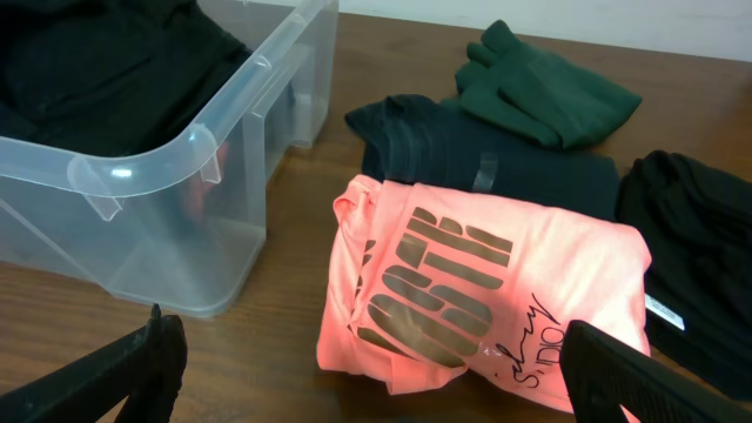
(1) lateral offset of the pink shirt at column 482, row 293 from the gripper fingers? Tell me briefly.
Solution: Looks like 5.8 centimetres to the right.
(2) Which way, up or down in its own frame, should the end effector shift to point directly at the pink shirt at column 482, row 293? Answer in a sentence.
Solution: The gripper should go down.
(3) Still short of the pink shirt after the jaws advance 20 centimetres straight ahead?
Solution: No.
